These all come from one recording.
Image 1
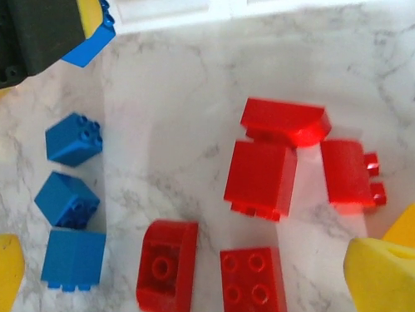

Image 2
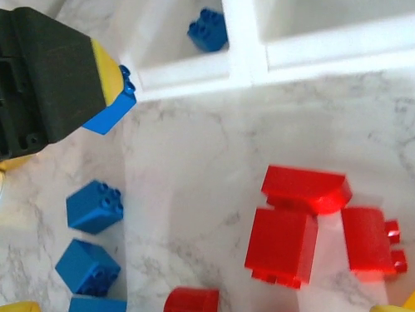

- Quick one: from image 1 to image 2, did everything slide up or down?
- down
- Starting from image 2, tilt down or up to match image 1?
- down
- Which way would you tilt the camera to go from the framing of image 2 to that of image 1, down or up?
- down
